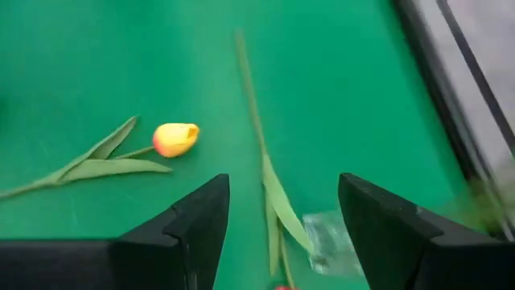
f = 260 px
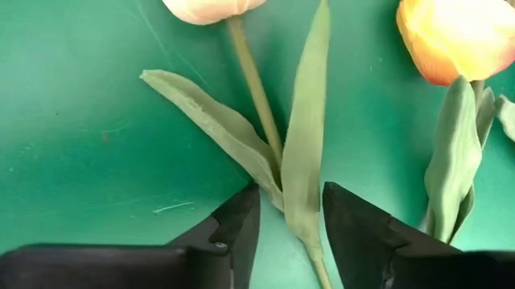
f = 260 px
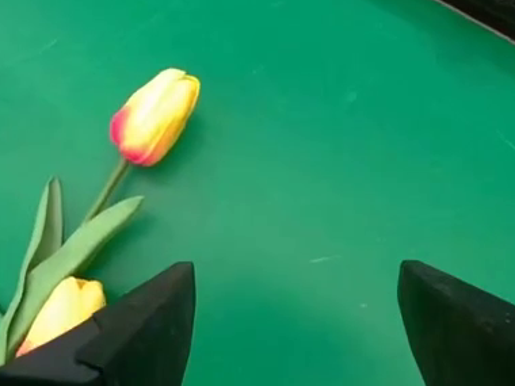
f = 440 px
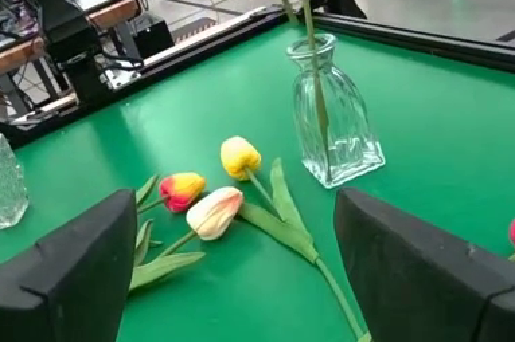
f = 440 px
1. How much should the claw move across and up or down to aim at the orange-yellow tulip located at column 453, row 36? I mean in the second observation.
5.9 cm right, 6.1 cm up
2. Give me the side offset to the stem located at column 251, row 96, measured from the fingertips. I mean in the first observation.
1.7 cm left
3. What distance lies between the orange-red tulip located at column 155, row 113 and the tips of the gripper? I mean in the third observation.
12.6 cm
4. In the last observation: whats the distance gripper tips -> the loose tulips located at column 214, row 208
23.1 cm
